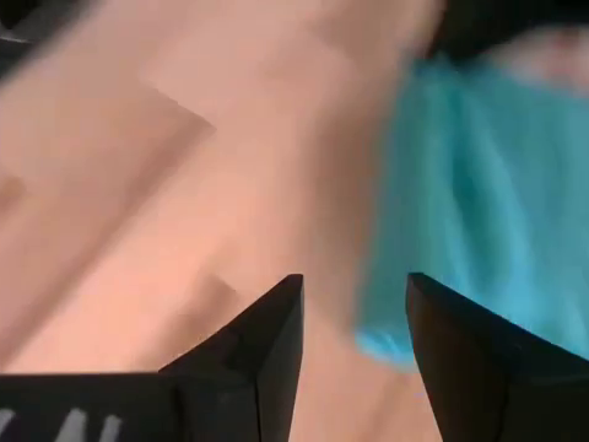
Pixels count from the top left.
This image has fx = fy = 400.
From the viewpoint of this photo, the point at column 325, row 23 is 207 millimetres away.
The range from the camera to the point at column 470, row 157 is 179 millimetres.
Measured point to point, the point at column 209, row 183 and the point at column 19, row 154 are 84 millimetres apart.
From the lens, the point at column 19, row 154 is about 181 millimetres away.
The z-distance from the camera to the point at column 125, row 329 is 158 millimetres.
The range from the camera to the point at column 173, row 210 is 174 millimetres.
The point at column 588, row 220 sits 172 millimetres from the camera.
